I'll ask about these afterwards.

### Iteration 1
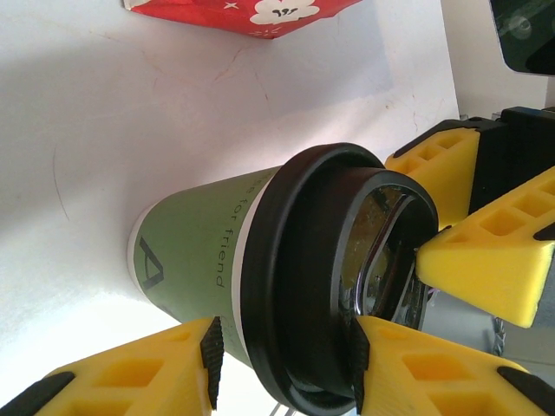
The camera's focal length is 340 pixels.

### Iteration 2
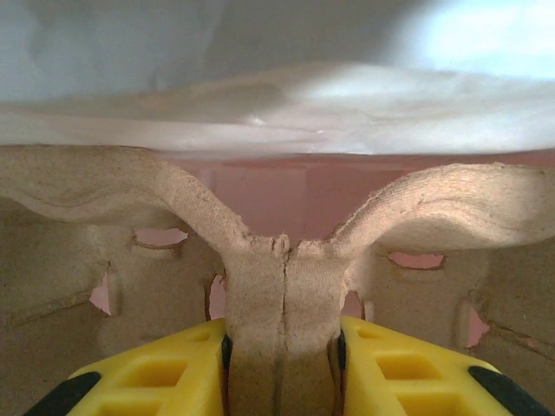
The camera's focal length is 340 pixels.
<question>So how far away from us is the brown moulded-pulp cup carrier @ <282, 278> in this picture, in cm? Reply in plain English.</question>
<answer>From the viewpoint of this photo, the brown moulded-pulp cup carrier @ <282, 278> is 7.3 cm away.</answer>
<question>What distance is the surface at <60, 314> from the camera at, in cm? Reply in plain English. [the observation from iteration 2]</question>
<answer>The estimated depth of the surface at <60, 314> from the camera is 11.3 cm.</answer>
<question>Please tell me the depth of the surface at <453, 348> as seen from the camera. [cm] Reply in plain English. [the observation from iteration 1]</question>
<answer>The surface at <453, 348> has a depth from the camera of 7.0 cm.</answer>
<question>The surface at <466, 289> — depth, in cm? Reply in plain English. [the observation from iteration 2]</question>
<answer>The estimated depth of the surface at <466, 289> from the camera is 11.5 cm.</answer>
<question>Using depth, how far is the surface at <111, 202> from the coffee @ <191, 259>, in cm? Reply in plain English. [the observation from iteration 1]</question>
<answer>The distance of the surface at <111, 202> from the coffee @ <191, 259> is about 7.0 cm.</answer>
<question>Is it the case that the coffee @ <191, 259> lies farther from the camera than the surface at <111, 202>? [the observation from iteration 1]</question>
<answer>no</answer>
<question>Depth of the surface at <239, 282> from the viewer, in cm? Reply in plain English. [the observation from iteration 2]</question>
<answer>The picture puts the surface at <239, 282> at a depth of 7.4 cm.</answer>
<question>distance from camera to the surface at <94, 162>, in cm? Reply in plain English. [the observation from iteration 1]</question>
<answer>The surface at <94, 162> has a depth from the camera of 15.5 cm.</answer>
